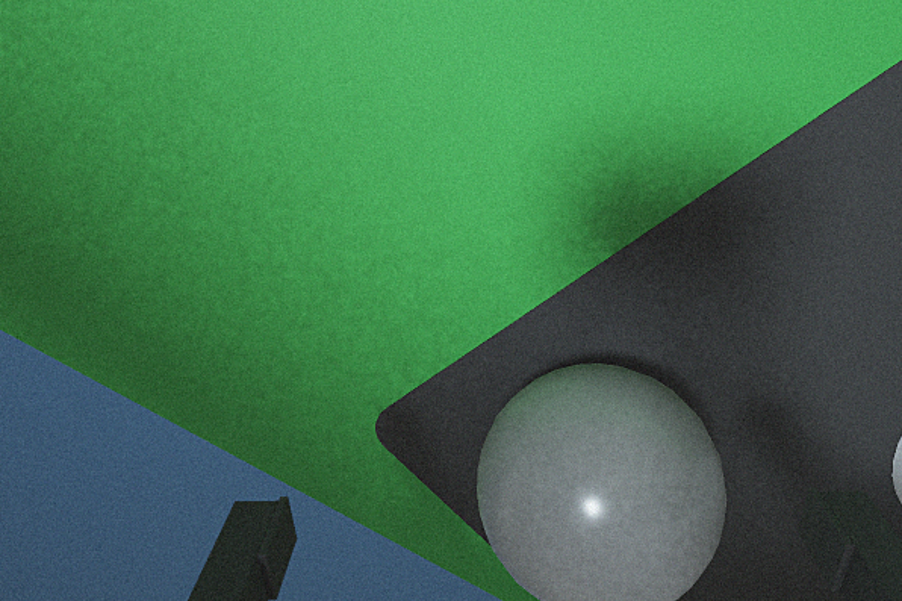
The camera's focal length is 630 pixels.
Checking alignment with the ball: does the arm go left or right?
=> Going by the photo, right.
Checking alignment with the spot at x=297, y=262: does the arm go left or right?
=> Going by the photo, left.
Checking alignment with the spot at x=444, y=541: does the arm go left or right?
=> Going by the photo, left.
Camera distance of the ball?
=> Looks like 142 mm.
